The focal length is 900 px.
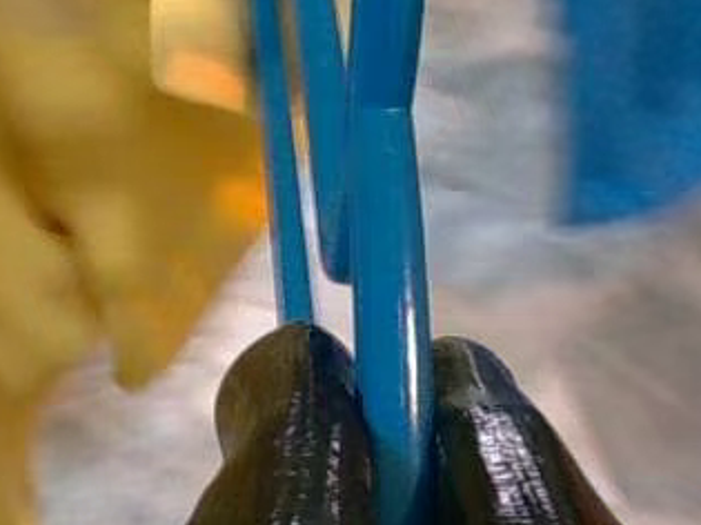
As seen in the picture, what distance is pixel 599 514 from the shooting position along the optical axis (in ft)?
0.227

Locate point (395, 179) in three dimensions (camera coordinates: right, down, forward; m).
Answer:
(0.004, -0.008, 0.090)

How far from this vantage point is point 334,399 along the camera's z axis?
0.257 feet

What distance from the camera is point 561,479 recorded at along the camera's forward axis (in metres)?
0.070

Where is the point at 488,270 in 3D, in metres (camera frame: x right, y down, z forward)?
(0.150, 0.010, 0.998)

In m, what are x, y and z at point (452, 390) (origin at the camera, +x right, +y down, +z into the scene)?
(0.009, 0.012, 0.081)

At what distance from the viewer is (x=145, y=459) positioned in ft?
2.836

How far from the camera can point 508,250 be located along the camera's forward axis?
1.015m

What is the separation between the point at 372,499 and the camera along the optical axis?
0.070m

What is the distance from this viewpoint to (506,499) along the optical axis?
0.221 ft

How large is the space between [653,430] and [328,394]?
2.876 feet

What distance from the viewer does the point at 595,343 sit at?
94.2 centimetres

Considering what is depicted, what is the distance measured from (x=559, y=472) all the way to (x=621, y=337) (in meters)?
0.918

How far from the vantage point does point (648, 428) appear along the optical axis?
0.889m
